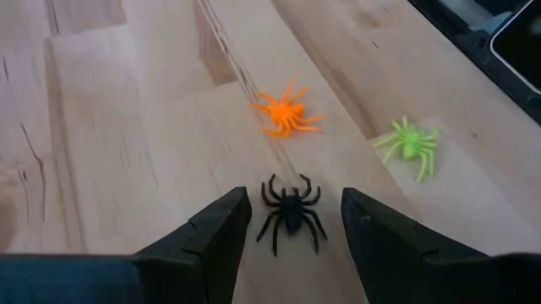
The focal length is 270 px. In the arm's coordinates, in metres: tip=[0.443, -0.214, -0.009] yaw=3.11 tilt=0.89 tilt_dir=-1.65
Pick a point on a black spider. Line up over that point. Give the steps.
Black spider: at (290, 214)
Where the gripper would land: (296, 204)
Gap right in the image ≈ -0.003 m
Gap up in the image ≈ -0.004 m
Image right, in the arm's axes = (cos(yaw), sin(yaw)) = (cos(3.11), sin(3.11)) = (-1.000, 0.032)
Image up, in the arm's axes = (-sin(yaw), cos(yaw)) = (-0.032, -1.000)
Move = gap right × image right + gap up × image up = -0.003 × (-1.000, 0.032) + (-0.004) × (-0.032, -1.000) = (0.003, 0.004) m
New position = tip + move = (0.443, -0.214) + (0.003, 0.004) = (0.446, -0.210) m
Length of the move = √(0.003² + 0.004²) = 0.005 m
Lined up before the move (within 0.02 m)? 0.005 < 0.02, so yes
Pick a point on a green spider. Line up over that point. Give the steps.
Green spider: at (409, 144)
Where the gripper would land: (296, 204)
Gap right in the image ≈ 0.056 m
Gap up in the image ≈ 0.032 m
Image right, in the arm's axes = (cos(yaw), sin(yaw)) = (cos(3.11), sin(3.11)) = (-1.000, 0.032)
Image up, in the arm's axes = (-sin(yaw), cos(yaw)) = (-0.032, -1.000)
Move = gap right × image right + gap up × image up = 0.056 × (-1.000, 0.032) + 0.032 × (-0.032, -1.000) = (-0.057, -0.030) m
New position = tip + move = (0.443, -0.214) + (-0.057, -0.030) = (0.386, -0.244) m
Length of the move = √((-0.057)² + (-0.030)²) = 0.064 m
Lined up before the move (within 0.02 m)? 0.064 ≥ 0.02, so no
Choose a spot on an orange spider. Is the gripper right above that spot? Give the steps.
Orange spider: at (286, 113)
Where the gripper would land: (296, 204)
Gap right in the image ≈ -0.003 m
Gap up in the image ≈ 0.044 m
Image right, in the arm's axes = (cos(yaw), sin(yaw)) = (cos(3.11), sin(3.11)) = (-1.000, 0.032)
Image up, in the arm's axes = (-sin(yaw), cos(yaw)) = (-0.032, -1.000)
Move = gap right × image right + gap up × image up = -0.003 × (-1.000, 0.032) + 0.044 × (-0.032, -1.000) = (0.002, -0.044) m
New position = tip + move = (0.443, -0.214) + (0.002, -0.044) = (0.445, -0.258) m
Length of the move = √(0.002² + (-0.044)²) = 0.044 m
Lined up (within 0.02 m)? 0.044 ≥ 0.02, so no
